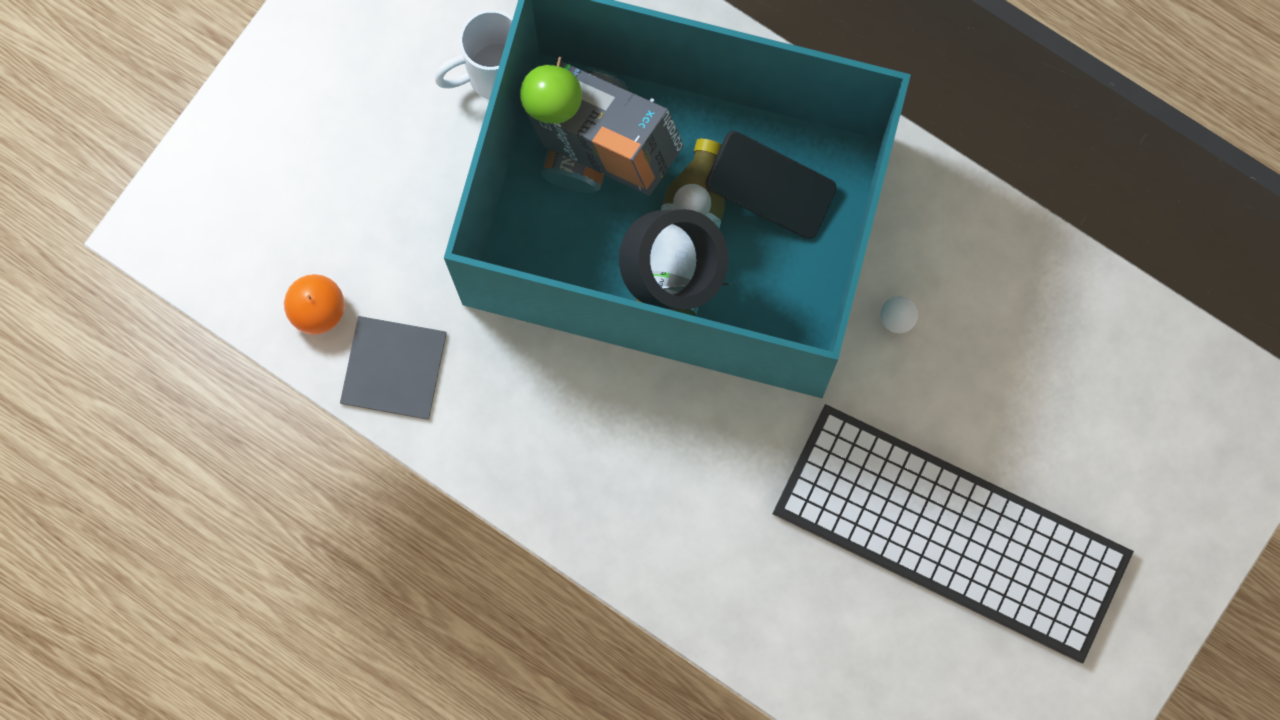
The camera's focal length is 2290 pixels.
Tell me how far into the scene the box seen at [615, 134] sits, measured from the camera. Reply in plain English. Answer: The box seen at [615, 134] appears at a camera distance of 2.32 m.
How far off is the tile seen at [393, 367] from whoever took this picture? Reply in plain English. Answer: The camera sees the tile seen at [393, 367] at a depth of 2.45 m.
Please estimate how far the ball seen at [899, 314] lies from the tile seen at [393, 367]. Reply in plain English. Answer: Measured point to point, the ball seen at [899, 314] and the tile seen at [393, 367] are 0.54 m apart.
